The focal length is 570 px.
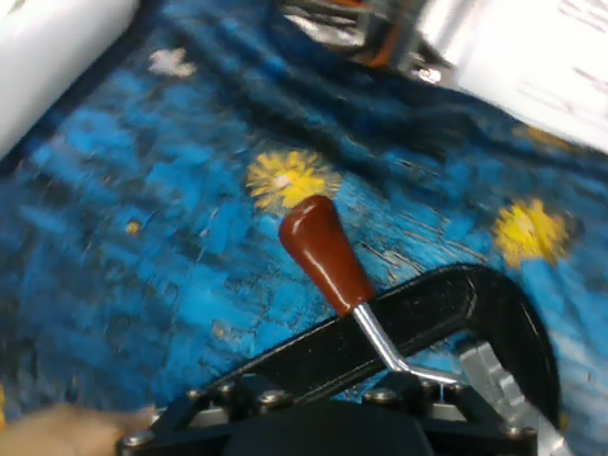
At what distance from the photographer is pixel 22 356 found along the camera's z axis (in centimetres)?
39.2

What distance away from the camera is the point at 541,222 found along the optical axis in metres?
0.384

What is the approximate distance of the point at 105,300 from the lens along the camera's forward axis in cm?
39.1

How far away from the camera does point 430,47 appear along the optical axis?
38.0 centimetres

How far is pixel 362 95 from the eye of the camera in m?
0.383

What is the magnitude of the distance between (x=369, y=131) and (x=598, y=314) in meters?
0.201

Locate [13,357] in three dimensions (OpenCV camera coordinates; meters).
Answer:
(-0.191, 0.085, 0.392)

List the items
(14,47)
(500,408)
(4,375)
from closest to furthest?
(500,408) < (14,47) < (4,375)

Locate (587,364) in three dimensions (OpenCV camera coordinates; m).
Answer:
(0.193, 0.093, 0.382)

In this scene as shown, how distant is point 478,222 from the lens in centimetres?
38.6

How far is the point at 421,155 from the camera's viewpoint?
0.382 m

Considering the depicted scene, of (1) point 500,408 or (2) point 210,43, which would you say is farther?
(2) point 210,43

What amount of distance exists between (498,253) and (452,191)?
2.09 inches

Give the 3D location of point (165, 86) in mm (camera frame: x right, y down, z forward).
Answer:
(-93, -96, 394)

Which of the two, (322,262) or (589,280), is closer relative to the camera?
(322,262)

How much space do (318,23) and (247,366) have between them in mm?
233

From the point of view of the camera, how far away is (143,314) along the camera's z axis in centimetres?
39.0

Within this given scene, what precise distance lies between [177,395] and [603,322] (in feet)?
0.958

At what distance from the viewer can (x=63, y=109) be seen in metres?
0.396

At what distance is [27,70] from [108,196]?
0.298ft

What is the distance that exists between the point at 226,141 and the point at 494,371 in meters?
0.229

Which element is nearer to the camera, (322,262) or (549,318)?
(322,262)

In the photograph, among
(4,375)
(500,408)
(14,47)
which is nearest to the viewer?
(500,408)
